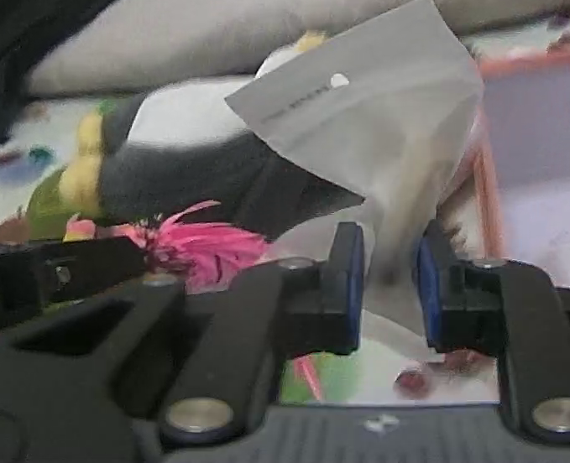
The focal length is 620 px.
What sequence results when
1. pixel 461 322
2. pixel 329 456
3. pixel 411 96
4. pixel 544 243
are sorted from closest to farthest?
1. pixel 329 456
2. pixel 461 322
3. pixel 411 96
4. pixel 544 243

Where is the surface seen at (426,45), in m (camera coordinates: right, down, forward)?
(0.033, -0.043, 0.139)

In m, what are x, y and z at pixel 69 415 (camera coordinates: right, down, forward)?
(-0.023, 0.020, 0.062)

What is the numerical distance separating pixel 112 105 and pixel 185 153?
1.112 feet

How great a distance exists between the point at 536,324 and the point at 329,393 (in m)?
0.333

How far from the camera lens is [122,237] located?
8.12 inches

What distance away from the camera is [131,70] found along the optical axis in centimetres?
76.1

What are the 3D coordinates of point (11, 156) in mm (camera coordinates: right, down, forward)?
(-347, -77, 731)

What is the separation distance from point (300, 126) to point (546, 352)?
10.5cm

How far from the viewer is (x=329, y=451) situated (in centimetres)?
5.8

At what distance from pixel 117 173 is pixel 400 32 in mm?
378

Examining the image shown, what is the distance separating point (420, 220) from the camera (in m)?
0.139

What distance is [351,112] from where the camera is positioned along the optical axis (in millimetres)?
152

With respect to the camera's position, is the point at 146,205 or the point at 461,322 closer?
the point at 461,322

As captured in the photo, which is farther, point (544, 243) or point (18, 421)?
point (544, 243)

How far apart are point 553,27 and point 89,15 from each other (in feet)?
2.186

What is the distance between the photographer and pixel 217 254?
0.229 meters

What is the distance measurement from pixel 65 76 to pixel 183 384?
2.666ft

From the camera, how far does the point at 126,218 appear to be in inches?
19.07

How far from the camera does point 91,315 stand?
0.088m

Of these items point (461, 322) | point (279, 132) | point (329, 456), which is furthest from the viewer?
point (279, 132)

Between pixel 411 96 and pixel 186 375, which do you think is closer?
pixel 186 375

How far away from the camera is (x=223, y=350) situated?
7.7cm
